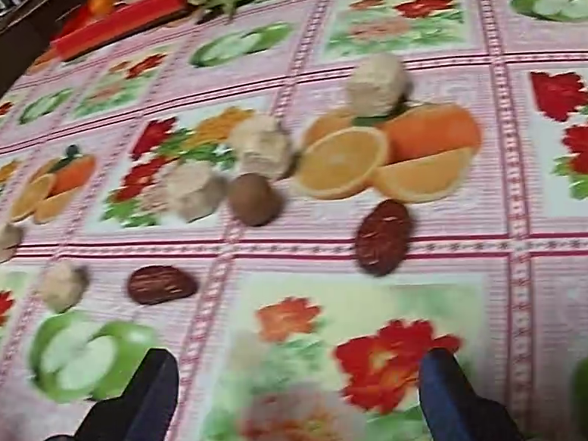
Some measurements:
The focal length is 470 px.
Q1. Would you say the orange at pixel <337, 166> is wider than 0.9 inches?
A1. yes

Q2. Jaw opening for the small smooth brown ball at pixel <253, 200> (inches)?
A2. 0.8 inches

